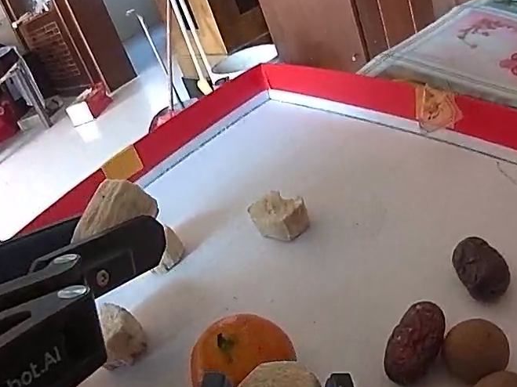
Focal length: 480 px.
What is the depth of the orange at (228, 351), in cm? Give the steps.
True size ~ 3.3 cm
Edges: (189, 371), (281, 327)
Apparent size = sqrt((281 - 189)**2 + (371 - 327)**2) = 102 px
Depth = focal length * true size / apparent size = 480 * 3.3 / 102 = 15.5 cm
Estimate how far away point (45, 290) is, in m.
0.108
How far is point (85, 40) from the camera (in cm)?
311.5
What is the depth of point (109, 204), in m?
0.161
